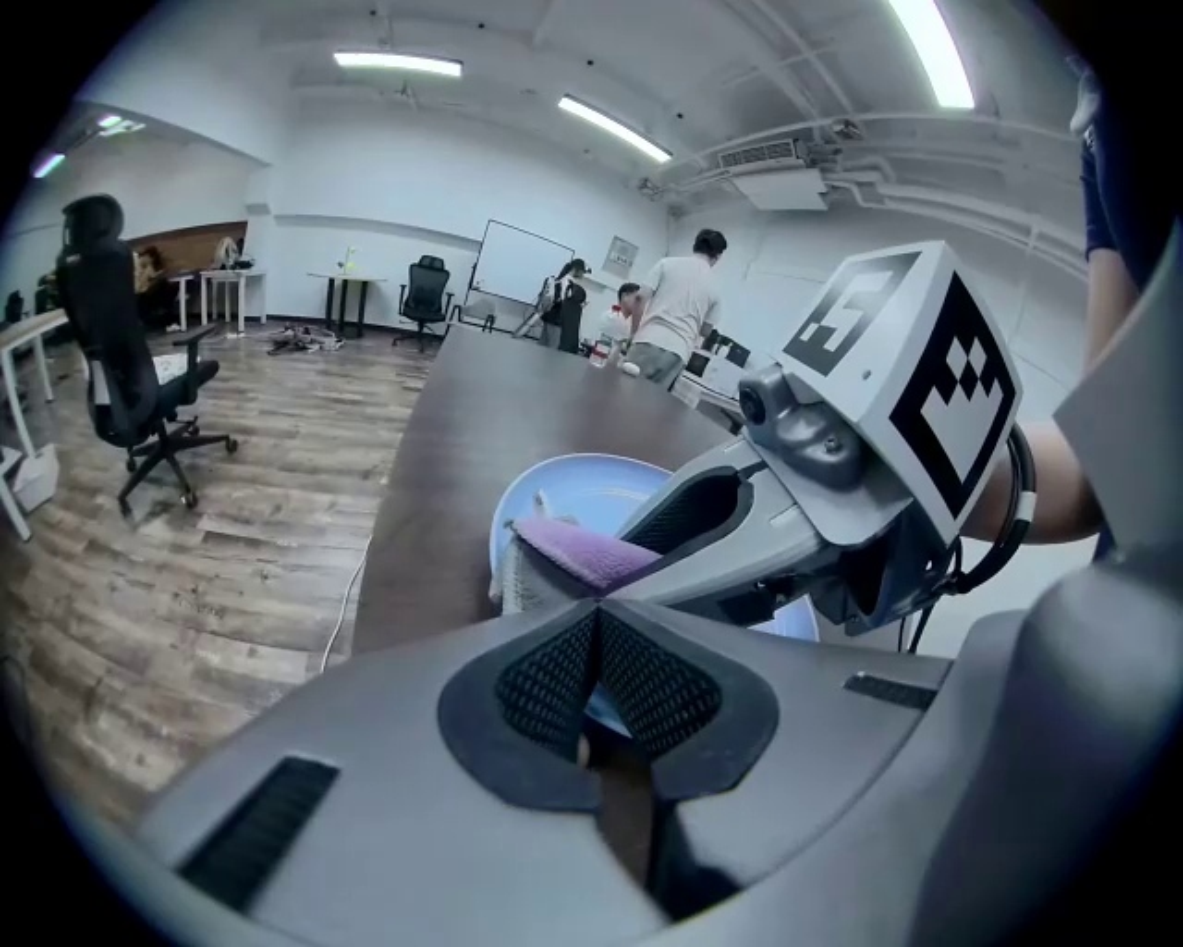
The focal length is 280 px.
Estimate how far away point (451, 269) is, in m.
3.268
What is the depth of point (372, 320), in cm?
319.5
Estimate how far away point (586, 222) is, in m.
3.449
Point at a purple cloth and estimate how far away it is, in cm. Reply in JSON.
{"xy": [597, 561], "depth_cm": 12.5}
